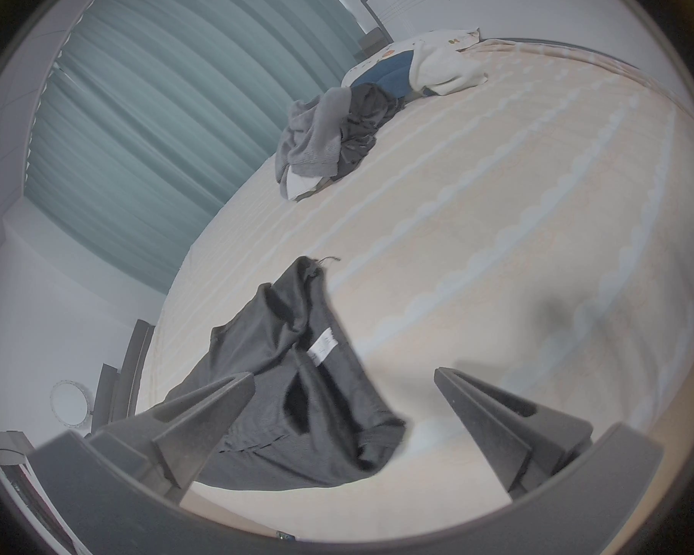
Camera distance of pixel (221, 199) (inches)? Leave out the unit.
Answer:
55.7
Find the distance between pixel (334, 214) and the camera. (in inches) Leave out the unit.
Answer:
10.5
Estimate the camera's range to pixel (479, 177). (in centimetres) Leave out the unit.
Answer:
15.9
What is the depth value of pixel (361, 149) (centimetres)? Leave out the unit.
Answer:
30.2
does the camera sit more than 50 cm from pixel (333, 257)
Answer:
no
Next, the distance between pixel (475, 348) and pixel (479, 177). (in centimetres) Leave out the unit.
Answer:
15.7
